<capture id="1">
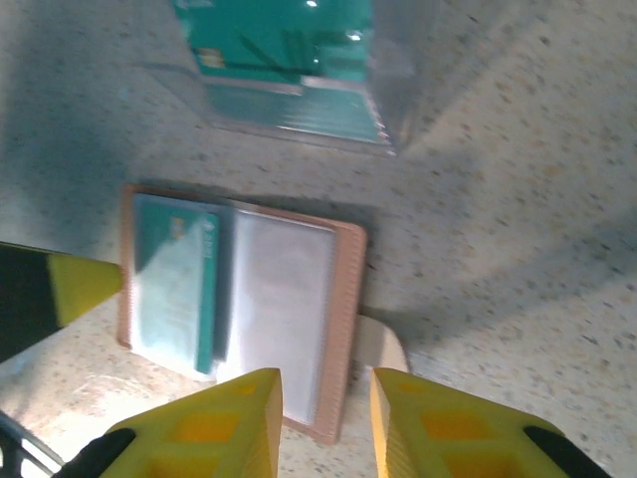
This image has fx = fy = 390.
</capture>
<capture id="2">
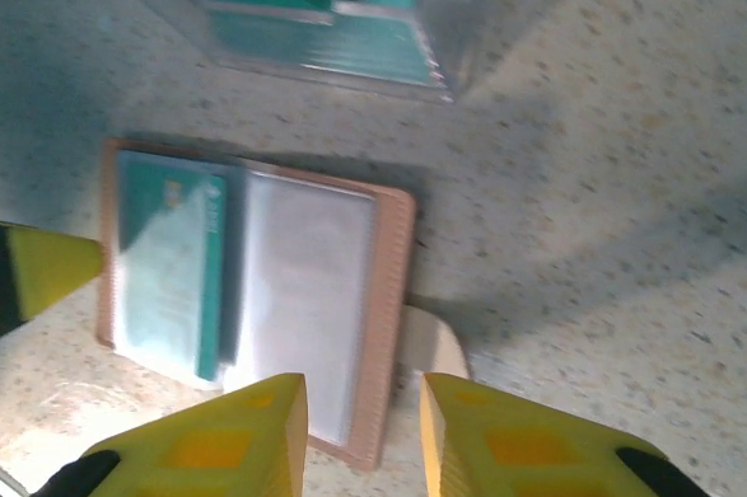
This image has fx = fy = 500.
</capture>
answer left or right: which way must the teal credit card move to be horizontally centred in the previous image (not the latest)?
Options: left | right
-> right
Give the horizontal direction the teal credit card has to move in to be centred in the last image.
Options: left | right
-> right
